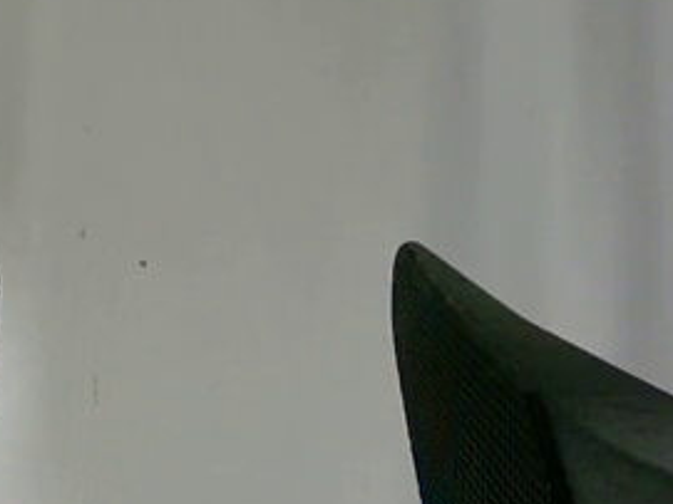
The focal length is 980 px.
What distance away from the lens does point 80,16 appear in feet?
1.019

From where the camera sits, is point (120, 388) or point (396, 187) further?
point (396, 187)

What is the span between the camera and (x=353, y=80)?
42.8cm

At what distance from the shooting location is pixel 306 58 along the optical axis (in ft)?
1.320

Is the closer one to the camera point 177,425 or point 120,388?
point 120,388

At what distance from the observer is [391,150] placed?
1.483ft

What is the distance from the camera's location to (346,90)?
424 millimetres

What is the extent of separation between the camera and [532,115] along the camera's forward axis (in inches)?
21.78

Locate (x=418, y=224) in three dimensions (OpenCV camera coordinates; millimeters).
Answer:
(38, -14, 475)

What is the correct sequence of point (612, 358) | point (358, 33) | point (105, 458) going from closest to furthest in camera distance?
1. point (105, 458)
2. point (358, 33)
3. point (612, 358)

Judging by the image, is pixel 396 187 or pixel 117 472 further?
pixel 396 187

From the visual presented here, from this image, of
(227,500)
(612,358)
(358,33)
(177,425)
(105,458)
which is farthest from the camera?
(612,358)

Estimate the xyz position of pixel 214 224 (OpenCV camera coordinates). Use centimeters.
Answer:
(-4.6, -1.1, 36.9)

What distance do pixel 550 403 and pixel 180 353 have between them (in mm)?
280

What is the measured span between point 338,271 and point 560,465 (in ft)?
1.134

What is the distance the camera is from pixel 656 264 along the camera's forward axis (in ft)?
2.309

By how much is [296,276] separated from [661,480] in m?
0.340

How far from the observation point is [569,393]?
9.4 cm

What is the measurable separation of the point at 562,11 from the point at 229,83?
0.914 feet

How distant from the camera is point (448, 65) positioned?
485 millimetres

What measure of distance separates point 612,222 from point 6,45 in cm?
44.9

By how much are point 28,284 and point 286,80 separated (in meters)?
0.143

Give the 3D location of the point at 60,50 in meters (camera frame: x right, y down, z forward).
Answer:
(-0.090, -0.066, 0.306)
